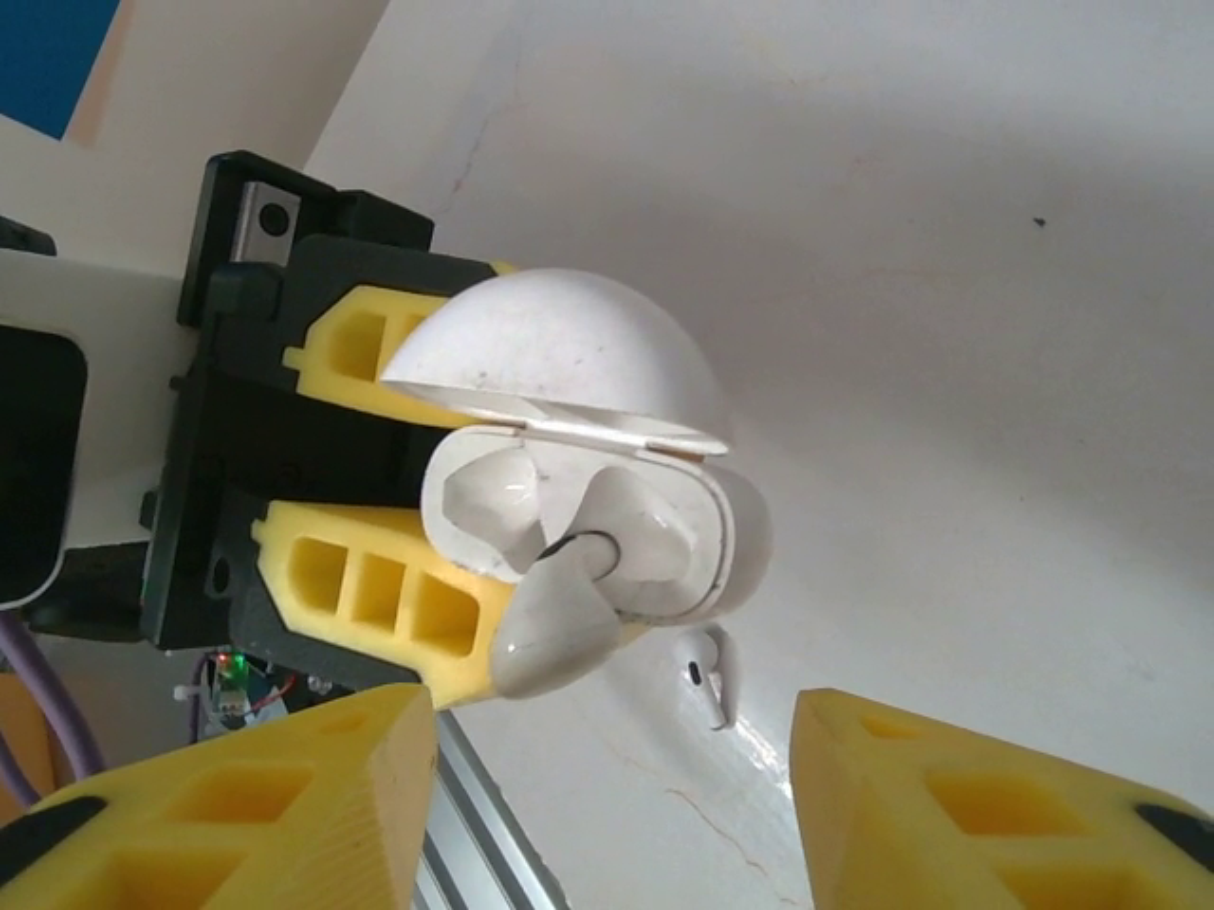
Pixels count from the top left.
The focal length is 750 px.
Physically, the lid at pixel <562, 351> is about 36 millimeters in length.
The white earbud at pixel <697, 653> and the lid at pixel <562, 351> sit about 197 millimeters from each other.
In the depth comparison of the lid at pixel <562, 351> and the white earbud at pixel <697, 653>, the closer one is the lid.
